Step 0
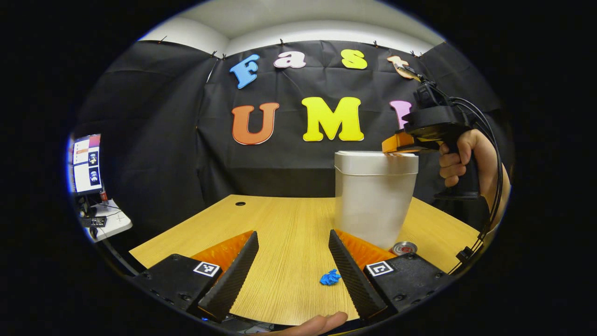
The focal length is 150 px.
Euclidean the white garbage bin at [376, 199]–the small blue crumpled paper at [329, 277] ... 0.213m
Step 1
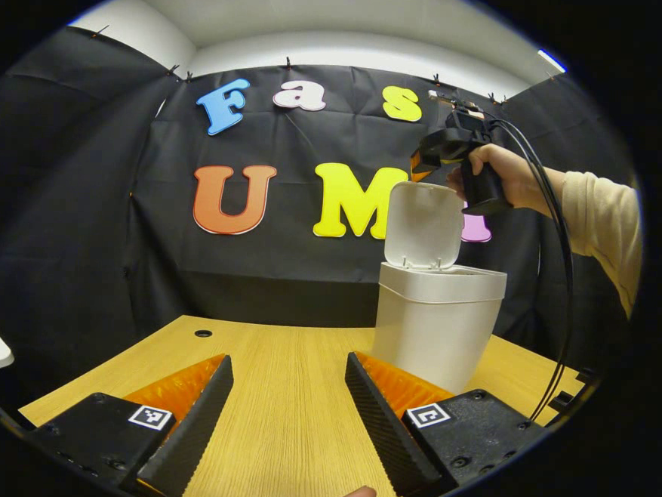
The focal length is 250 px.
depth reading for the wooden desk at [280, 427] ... 0.262m
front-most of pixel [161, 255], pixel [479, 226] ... pixel [161, 255]
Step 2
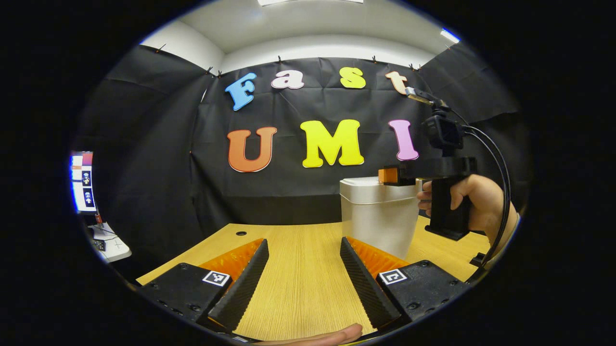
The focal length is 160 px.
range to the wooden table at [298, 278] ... 0.322m
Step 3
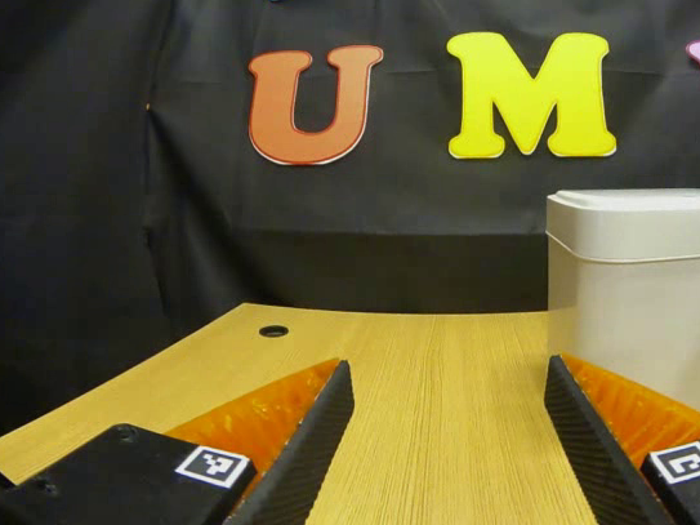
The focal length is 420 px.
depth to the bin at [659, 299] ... 0.242m
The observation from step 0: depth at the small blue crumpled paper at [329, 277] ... 0.224m
